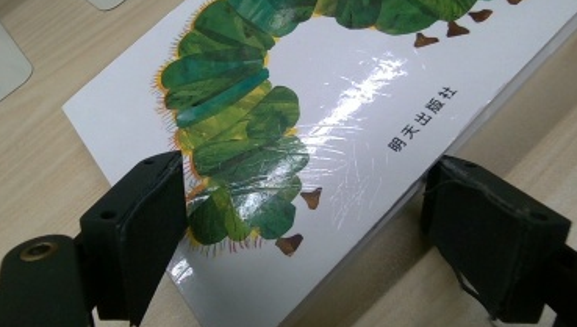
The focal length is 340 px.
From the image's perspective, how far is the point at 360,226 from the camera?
82 mm

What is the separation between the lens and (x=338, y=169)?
89mm

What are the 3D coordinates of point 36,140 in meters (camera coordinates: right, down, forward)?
(-0.122, -0.011, 0.158)

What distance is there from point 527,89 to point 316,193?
0.091 metres

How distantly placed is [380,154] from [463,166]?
0.019 metres

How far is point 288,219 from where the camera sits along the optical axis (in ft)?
0.280

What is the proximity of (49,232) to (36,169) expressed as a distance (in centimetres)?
3.6

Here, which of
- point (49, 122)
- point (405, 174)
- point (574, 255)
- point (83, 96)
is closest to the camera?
point (574, 255)

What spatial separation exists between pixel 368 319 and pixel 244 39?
0.098 metres

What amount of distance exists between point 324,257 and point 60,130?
14.7cm

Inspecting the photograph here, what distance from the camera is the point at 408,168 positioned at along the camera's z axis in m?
0.086

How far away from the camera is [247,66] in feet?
0.366

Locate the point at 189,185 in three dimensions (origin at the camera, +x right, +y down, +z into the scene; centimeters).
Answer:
(-2.8, 0.6, 9.5)

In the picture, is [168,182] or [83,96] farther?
[83,96]

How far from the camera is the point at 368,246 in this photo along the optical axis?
0.103 meters

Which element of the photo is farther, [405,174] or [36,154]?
[36,154]

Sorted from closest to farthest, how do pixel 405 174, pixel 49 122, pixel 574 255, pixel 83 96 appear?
pixel 574 255
pixel 405 174
pixel 83 96
pixel 49 122

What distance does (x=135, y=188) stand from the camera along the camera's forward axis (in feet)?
0.230

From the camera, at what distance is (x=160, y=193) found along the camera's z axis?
0.242 feet

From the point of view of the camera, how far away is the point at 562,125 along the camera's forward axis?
113mm

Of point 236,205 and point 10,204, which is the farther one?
point 10,204

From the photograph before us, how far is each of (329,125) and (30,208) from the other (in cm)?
13.2

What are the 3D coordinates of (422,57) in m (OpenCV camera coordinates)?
(0.038, -0.030, 0.097)
